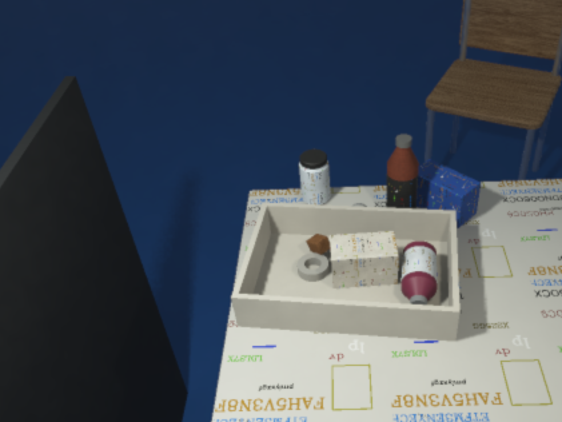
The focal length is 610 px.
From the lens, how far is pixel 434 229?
1171 millimetres

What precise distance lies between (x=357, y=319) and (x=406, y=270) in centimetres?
13.5

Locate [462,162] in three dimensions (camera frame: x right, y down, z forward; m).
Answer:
(0.834, -0.224, 2.747)

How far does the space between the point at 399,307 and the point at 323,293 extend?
182 millimetres

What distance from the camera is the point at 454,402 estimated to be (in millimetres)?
906

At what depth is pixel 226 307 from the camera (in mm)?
2195

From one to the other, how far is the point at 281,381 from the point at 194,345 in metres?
1.155

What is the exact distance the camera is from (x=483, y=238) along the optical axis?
3.890 feet

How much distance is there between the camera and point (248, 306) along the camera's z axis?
1.034 m

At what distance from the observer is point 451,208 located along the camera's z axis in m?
1.202

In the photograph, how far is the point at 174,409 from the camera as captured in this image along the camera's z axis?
1.774m

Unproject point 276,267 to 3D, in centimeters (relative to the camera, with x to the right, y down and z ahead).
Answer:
(-0.7, 11.1, 117.7)

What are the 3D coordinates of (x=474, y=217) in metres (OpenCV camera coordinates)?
(0.403, 0.012, 1.239)

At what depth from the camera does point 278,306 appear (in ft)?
3.349

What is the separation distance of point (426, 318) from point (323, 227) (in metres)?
0.325

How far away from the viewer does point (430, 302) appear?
1.066m
